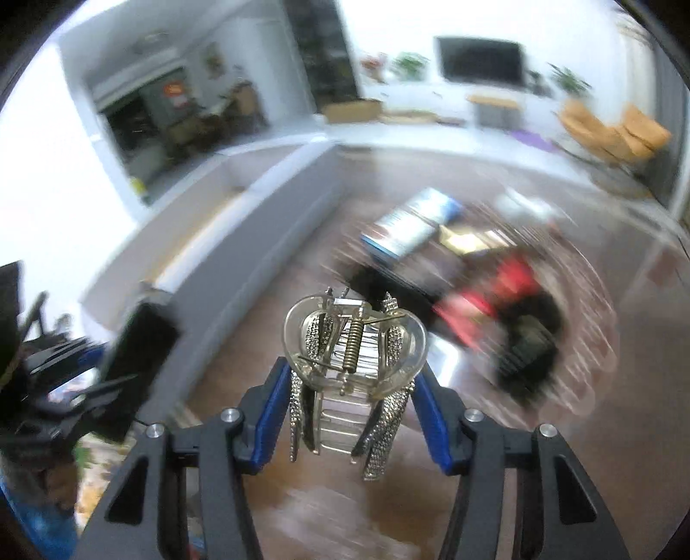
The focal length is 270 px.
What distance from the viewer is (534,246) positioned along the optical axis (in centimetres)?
27.6

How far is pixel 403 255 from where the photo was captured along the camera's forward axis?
293mm

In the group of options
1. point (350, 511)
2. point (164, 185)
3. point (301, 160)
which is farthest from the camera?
point (164, 185)

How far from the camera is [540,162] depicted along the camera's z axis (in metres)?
1.397

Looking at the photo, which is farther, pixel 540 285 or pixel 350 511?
pixel 540 285

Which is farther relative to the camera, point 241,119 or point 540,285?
point 241,119

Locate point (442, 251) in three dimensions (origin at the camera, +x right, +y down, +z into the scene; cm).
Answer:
(11.4, -5.3, 30.3)

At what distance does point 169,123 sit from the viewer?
11.239 feet

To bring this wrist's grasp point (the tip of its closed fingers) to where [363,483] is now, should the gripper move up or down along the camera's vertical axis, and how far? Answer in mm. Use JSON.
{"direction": "down", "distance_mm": 110}

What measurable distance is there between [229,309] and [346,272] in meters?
0.148

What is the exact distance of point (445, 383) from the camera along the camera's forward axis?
0.206 m

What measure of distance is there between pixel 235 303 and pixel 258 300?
1.25 inches

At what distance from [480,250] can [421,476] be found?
0.830ft

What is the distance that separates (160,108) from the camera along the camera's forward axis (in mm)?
3105

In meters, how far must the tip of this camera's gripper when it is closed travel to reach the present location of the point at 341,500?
0.129

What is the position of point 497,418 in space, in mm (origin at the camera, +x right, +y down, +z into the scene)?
(122, 100, 175)

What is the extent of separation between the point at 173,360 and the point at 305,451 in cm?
17.7

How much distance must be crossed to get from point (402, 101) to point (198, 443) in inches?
128.22

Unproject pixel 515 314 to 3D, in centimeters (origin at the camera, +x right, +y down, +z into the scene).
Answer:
(15.9, 1.8, 21.6)

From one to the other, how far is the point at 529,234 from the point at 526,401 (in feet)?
0.717

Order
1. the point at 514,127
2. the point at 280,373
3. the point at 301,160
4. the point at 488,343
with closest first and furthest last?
the point at 280,373, the point at 488,343, the point at 301,160, the point at 514,127

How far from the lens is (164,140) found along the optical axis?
3.565 meters

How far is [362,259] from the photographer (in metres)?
0.324

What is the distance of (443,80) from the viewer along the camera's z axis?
6.525ft

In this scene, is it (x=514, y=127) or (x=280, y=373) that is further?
(x=514, y=127)

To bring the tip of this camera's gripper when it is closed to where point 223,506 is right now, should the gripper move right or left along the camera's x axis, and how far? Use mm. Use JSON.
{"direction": "left", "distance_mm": 29}

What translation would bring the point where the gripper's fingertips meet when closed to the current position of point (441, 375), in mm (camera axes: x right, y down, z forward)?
(80, 33, 83)
